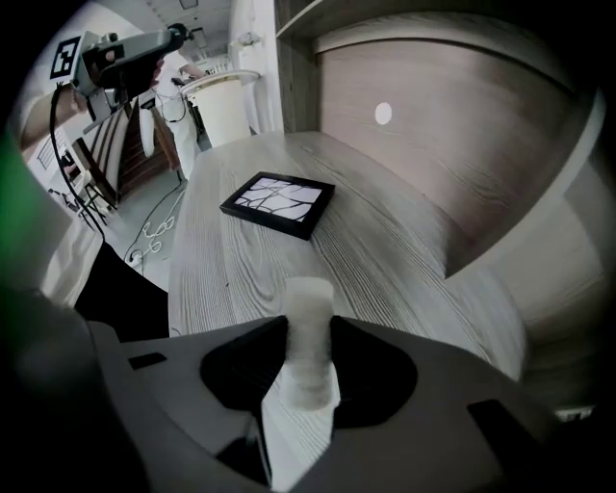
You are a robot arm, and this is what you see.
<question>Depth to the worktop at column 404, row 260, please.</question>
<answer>About 16.2 centimetres.</answer>
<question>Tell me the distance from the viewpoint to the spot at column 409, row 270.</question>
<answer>About 15.4 centimetres.</answer>
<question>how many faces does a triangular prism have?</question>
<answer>five</answer>
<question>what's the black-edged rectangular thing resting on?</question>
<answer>a grey wood-grain surface</answer>
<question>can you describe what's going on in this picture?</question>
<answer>a wide fisheye view looks over a grey wood-grain surface with a flat black-edged rectangle lying on it, and part of a gripper shows at the bottom. in the background on the left there's a second device with a black and white square marker, a pale bin-like container, and someone in light clothing. some cables are lying on the floor too.</answer>
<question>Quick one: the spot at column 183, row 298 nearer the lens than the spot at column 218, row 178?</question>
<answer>Yes.</answer>
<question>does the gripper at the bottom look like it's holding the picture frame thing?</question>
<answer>no, it isn't holding it</answer>
